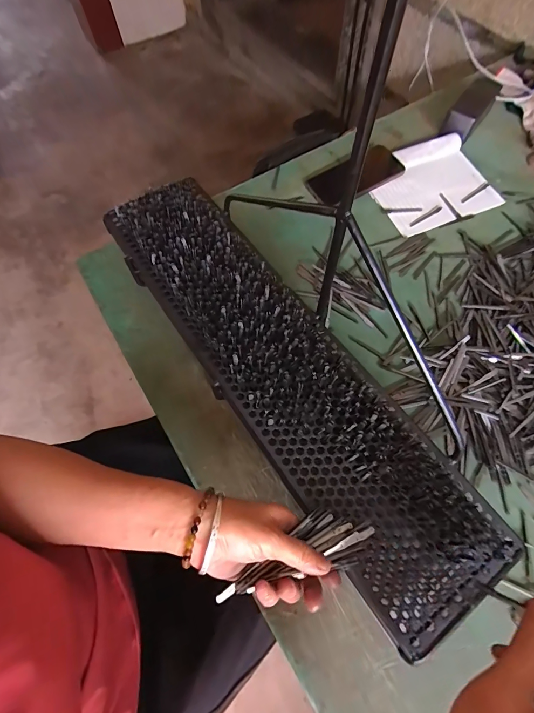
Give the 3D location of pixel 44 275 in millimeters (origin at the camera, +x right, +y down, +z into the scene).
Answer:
(-860, -312, 1330)

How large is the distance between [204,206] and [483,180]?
49.4 centimetres

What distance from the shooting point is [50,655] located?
0.218 meters

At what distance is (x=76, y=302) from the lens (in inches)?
48.49

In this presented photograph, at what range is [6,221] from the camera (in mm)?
1346

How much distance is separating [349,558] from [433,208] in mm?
545

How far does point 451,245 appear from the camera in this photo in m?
0.547

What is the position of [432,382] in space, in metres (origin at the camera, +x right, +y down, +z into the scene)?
(0.147, 0.023, 0.306)

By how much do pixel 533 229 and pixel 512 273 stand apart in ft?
0.318

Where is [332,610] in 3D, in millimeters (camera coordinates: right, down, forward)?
(67, 258, 350)

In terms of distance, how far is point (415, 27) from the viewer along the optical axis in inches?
40.53

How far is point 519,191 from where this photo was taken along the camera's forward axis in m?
0.598

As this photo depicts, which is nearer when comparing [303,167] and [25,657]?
[25,657]

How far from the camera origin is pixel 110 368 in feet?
3.679

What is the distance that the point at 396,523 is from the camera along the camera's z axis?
1.036 ft

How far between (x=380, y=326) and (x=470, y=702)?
1.234 feet

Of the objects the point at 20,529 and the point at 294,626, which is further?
the point at 294,626

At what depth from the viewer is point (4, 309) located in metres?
1.266

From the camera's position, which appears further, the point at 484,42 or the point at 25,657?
the point at 484,42

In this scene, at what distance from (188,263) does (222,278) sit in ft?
0.158

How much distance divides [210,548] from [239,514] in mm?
33

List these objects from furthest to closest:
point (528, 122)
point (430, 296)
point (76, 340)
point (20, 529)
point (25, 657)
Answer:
1. point (76, 340)
2. point (528, 122)
3. point (430, 296)
4. point (20, 529)
5. point (25, 657)

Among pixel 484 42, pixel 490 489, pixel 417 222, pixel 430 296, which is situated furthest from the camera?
pixel 484 42
